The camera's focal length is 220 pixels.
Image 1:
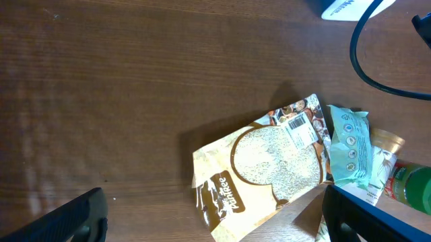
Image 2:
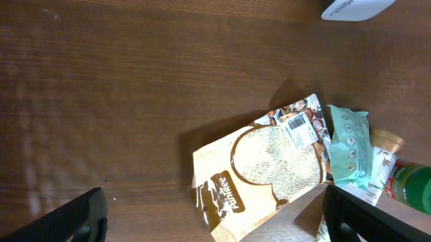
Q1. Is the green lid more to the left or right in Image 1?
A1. right

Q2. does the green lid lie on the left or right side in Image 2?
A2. right

